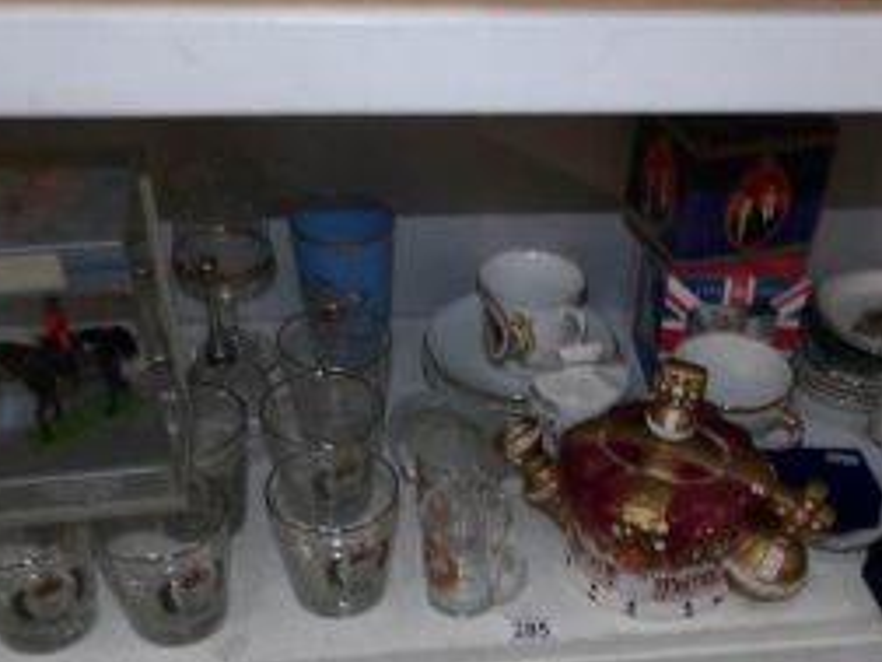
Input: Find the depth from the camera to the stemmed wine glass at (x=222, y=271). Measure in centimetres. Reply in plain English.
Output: The camera sees the stemmed wine glass at (x=222, y=271) at a depth of 122.2cm.
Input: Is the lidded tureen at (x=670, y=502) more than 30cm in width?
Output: no
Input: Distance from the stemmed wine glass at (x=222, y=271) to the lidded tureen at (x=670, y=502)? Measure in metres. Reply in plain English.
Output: Between the lidded tureen at (x=670, y=502) and the stemmed wine glass at (x=222, y=271), the distance is 0.383m.
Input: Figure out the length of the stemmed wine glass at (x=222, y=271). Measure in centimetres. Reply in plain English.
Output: Judging from the image, the stemmed wine glass at (x=222, y=271) is about 17.8cm long.
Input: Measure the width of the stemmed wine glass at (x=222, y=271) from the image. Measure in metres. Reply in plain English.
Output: Side to side, the width of the stemmed wine glass at (x=222, y=271) is about 0.072m.
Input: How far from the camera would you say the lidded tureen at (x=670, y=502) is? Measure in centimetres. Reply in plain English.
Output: The lidded tureen at (x=670, y=502) appears at a camera distance of 109.0cm.
